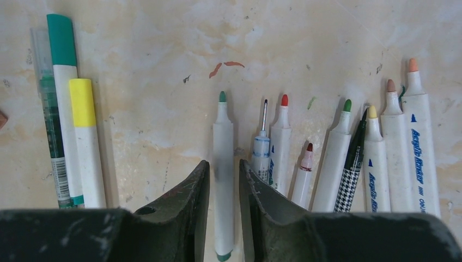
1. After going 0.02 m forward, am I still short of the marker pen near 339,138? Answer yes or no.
no
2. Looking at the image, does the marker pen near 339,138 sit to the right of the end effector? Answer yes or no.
yes
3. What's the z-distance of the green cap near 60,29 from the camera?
about 0.145 m
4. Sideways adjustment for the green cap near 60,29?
0.102 m to the left
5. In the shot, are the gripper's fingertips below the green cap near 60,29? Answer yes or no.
yes
